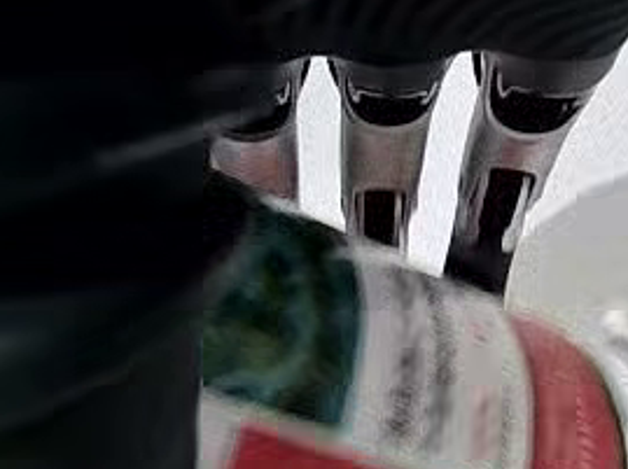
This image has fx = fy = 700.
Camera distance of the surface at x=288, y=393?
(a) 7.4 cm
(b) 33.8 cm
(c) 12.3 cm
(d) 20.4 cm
a
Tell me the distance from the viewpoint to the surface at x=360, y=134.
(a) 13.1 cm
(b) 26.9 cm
a
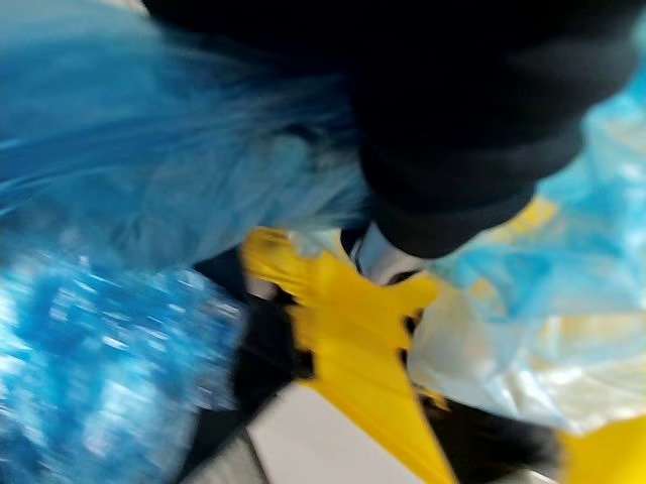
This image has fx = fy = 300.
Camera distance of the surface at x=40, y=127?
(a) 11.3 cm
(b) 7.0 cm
b
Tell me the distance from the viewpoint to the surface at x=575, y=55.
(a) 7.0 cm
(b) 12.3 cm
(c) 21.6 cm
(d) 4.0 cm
d
